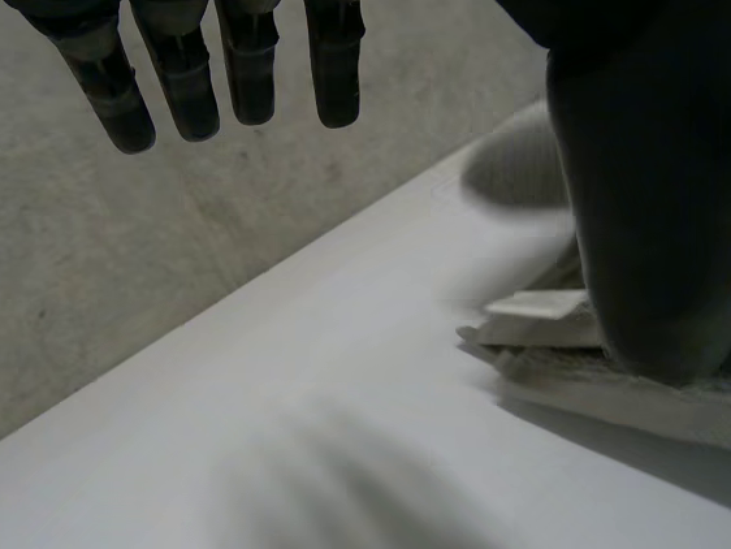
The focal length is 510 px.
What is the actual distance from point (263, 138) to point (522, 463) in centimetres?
57.9

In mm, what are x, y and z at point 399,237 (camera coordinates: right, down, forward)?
(39, -42, 587)

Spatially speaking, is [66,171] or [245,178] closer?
[66,171]

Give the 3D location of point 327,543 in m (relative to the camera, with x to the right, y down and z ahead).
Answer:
(-0.018, 0.126, 0.236)

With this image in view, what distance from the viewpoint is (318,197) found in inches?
29.44

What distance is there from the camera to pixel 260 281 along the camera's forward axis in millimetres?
674

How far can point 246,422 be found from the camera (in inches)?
14.22

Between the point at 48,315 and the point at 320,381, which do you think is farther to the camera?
the point at 48,315

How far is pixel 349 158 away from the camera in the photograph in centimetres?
76.9

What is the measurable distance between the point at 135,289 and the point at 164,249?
0.202 feet

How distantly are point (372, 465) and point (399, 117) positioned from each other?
2.120 feet

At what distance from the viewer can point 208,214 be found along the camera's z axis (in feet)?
2.187

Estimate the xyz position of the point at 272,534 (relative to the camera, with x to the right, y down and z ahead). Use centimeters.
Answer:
(-4.7, 13.2, 25.5)

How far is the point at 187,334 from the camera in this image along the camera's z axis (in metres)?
0.607

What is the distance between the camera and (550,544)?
0.633 ft

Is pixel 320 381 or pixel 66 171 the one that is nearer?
pixel 320 381

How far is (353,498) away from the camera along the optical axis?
25.3 centimetres

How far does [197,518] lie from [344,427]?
0.100m

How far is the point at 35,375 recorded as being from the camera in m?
0.578

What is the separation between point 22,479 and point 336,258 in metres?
0.384

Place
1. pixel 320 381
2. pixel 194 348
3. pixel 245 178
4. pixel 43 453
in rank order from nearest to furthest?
pixel 320 381
pixel 43 453
pixel 194 348
pixel 245 178

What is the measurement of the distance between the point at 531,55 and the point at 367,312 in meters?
0.734

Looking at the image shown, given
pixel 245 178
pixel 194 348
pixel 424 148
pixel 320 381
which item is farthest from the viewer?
pixel 424 148
